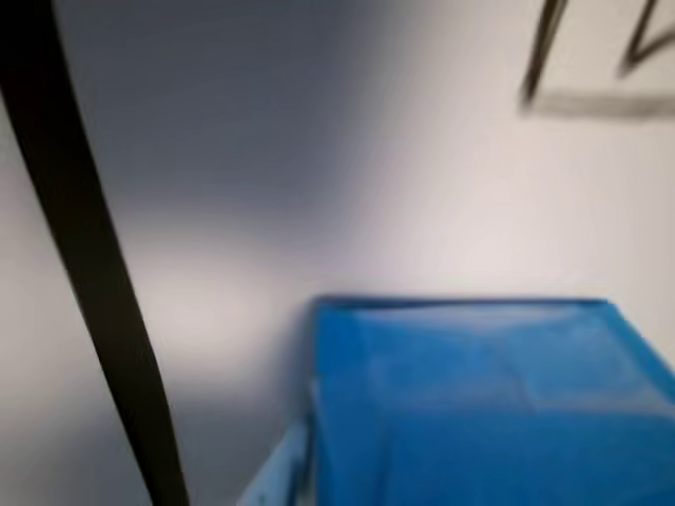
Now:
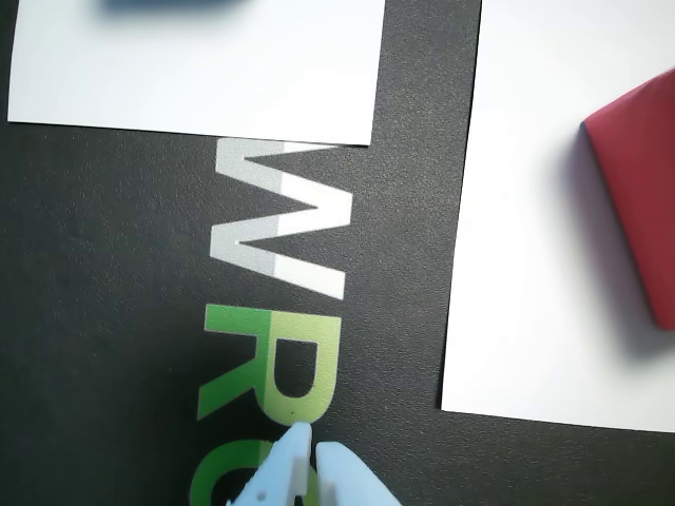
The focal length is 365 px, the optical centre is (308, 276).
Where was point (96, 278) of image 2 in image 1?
out of view
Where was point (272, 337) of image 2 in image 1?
out of view
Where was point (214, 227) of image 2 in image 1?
out of view
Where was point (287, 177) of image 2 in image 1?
out of view
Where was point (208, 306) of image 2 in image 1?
out of view
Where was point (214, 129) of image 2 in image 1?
out of view
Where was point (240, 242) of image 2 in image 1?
out of view
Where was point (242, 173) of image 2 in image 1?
out of view
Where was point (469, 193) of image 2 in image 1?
out of view
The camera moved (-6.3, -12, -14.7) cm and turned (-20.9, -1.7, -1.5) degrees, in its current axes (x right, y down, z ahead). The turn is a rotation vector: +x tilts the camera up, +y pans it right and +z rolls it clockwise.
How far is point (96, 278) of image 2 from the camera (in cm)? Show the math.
Same point in image 1: out of view, so can't triangulate
Depth ≈ 12.0 cm
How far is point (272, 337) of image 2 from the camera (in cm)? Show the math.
Same point in image 1: out of view, so can't triangulate
Depth ≈ 11.9 cm
